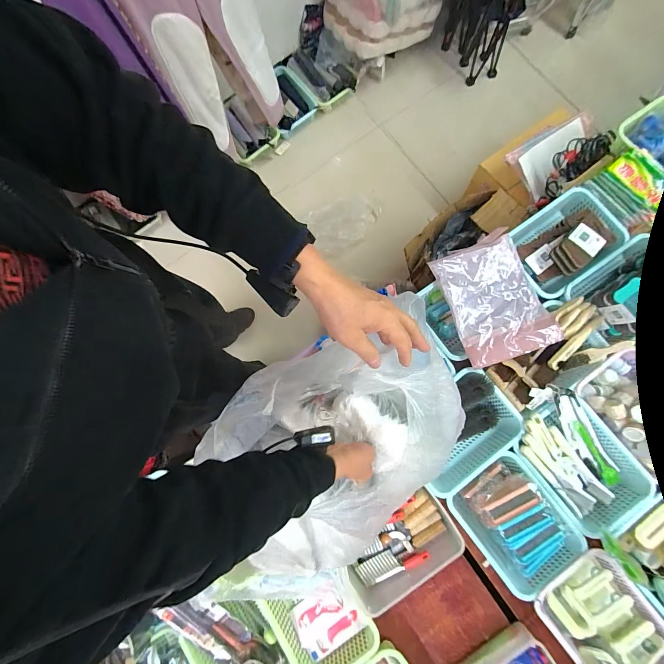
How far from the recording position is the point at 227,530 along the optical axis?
352mm

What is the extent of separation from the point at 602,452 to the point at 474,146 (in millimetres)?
1494

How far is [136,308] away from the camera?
0.909ft

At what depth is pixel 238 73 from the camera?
122.8 cm

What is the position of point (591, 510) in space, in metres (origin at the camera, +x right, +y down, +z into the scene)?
(0.679, 0.468, 0.826)

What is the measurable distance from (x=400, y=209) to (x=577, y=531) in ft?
4.985

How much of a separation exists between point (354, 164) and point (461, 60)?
0.759 m

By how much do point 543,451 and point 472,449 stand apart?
0.170 metres

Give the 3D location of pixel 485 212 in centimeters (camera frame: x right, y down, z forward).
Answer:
(55.4, -43.3, 113.7)

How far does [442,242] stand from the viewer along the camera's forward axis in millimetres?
1258

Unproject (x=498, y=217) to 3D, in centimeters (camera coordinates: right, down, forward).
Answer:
(61.2, -42.3, 116.2)

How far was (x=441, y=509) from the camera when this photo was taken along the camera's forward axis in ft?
2.684

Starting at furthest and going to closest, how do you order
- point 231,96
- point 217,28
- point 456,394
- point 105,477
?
point 231,96 → point 217,28 → point 456,394 → point 105,477

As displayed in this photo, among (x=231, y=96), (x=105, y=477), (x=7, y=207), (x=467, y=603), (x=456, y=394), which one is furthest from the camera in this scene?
(x=231, y=96)

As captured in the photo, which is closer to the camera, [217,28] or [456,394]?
[456,394]

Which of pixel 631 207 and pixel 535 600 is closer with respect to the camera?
pixel 535 600

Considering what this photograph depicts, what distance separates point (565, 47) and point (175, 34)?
1988mm

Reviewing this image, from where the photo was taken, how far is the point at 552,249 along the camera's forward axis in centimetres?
90.0

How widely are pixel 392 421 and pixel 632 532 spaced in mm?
694

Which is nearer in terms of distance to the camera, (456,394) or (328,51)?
(456,394)

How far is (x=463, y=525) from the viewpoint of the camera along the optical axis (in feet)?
2.736

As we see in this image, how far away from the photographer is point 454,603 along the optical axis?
2.810ft

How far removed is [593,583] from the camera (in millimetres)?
797
